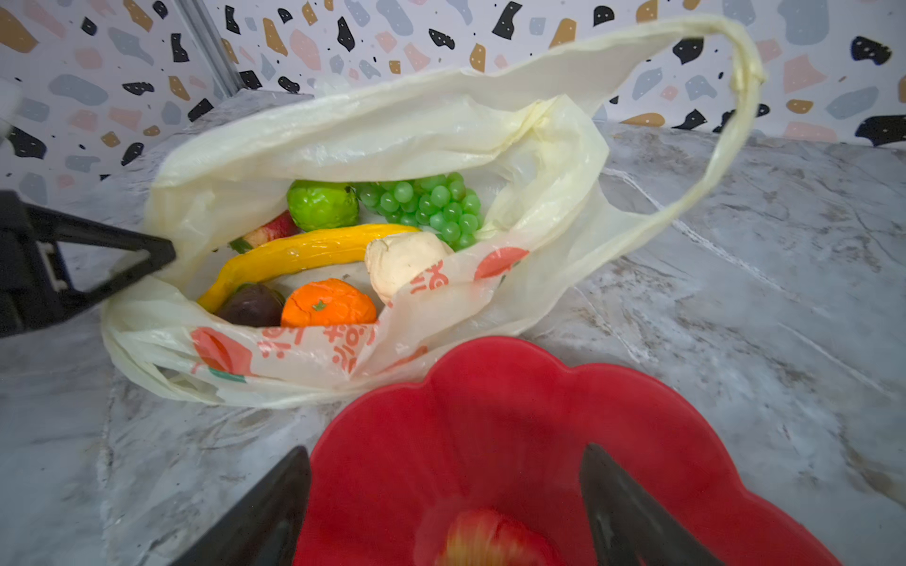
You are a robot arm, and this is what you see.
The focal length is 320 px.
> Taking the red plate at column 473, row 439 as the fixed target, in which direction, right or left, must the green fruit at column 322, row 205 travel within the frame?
right
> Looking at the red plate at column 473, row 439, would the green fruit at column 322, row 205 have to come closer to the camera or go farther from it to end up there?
closer
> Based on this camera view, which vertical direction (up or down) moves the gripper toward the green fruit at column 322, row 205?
up
